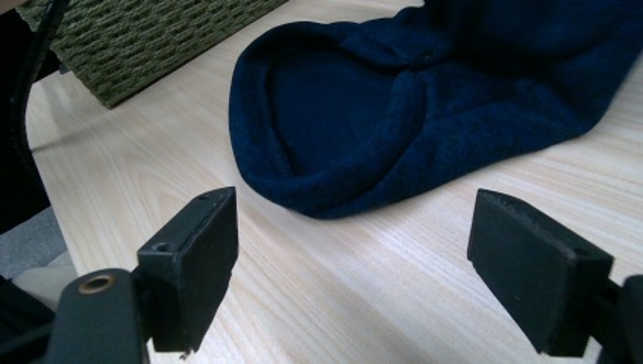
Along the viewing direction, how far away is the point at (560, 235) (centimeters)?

6.8 centimeters

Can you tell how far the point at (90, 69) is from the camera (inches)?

13.2 inches

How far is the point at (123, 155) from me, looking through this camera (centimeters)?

29.4 centimeters

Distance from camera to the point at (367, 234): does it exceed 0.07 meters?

Yes

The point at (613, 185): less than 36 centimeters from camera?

Yes

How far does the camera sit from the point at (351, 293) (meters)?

0.155 meters

